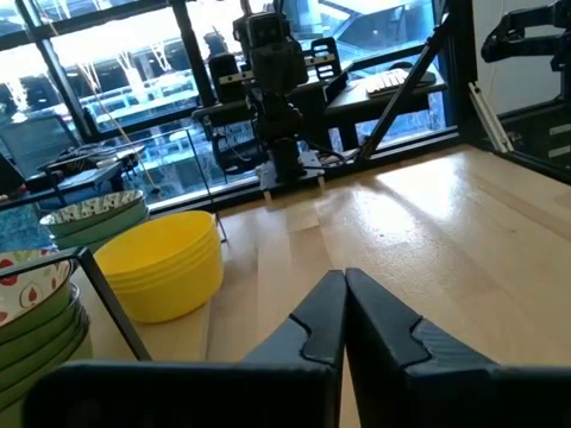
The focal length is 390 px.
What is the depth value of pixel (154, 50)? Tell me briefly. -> Close to 297.9 cm.
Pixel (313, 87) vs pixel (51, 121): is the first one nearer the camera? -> yep
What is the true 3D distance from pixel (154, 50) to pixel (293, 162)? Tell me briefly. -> Around 269.7 cm.
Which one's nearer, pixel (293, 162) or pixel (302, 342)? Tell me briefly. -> That's pixel (302, 342).
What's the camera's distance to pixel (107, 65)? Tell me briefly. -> 298.2 cm from the camera.
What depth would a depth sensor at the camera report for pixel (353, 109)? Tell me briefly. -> About 113.9 cm.
